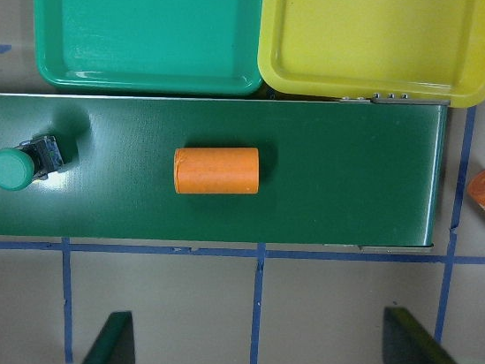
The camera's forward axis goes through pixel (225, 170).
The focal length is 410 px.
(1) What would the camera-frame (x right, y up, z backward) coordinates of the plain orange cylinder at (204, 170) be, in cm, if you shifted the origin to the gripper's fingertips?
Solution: -3.1, 5.7, -22.3
